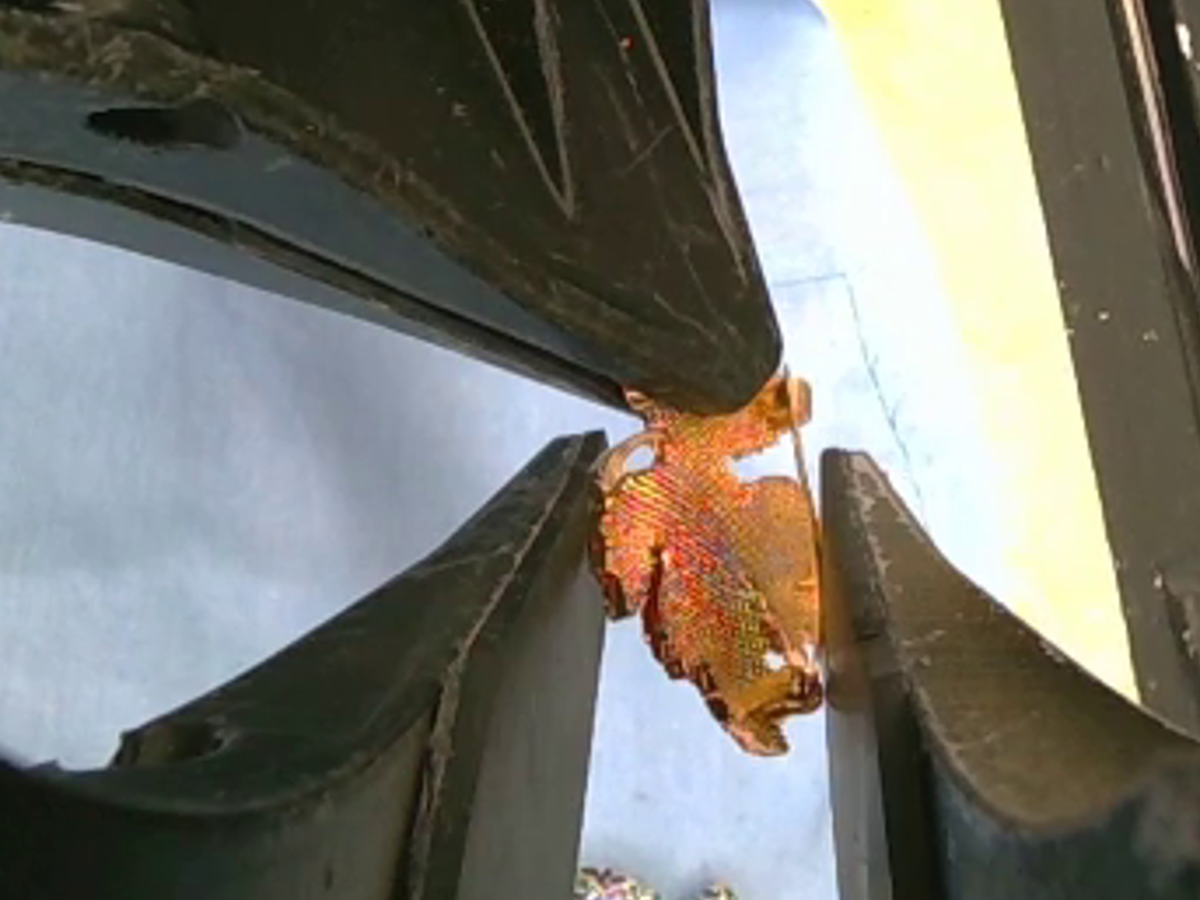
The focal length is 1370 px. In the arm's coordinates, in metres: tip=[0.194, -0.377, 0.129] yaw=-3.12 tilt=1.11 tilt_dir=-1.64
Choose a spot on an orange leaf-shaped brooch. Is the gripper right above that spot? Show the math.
Orange leaf-shaped brooch: pixel (704, 593)
Going straight down, the gripper lands at: (713, 474)
Offset right in the image ≈ -0.001 m
Offset up in the image ≈ -0.013 m
Image right, in the arm's axes = (cos(yaw), sin(yaw)) = (cos(-3.12), sin(-3.12)) = (-1.000, -0.022)
Image up, in the arm's axes = (-sin(yaw), cos(yaw)) = (0.022, -1.000)
Move = offset right · image right + offset up · image up = -0.001 · (-1.000, -0.022) + (-0.013) · (0.022, -1.000) = (0.001, 0.013) m
Target = tip + move = (0.194, -0.377) + (0.001, 0.013) = (0.195, -0.364) m
Length of the move = √(0.001² + 0.013²) = 0.013 m
Lined up (within 0.02 m)? 0.013 < 0.02, so yes
